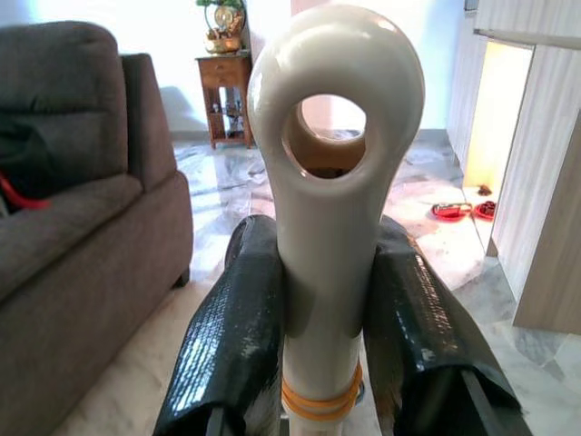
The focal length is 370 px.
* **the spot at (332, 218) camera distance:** 6.6 cm.
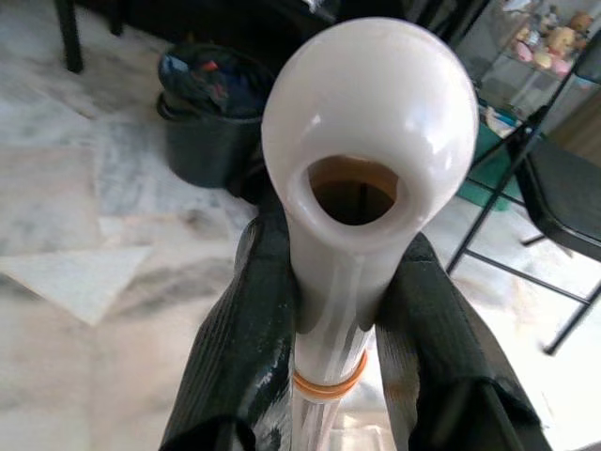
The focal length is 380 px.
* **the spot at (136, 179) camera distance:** 96.6 cm.
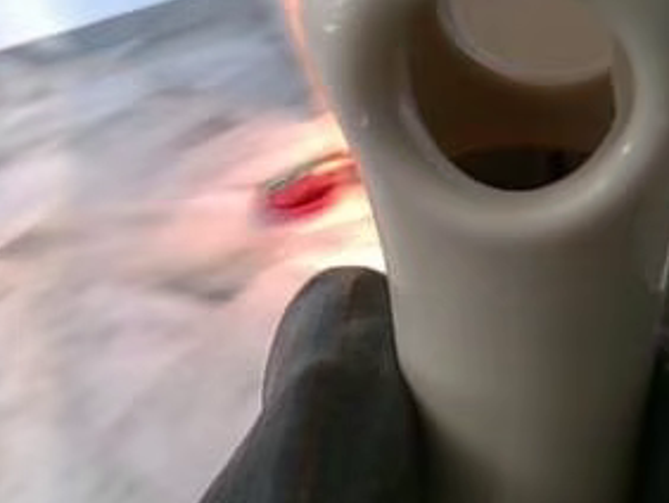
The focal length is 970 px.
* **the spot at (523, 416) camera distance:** 7.1 cm.
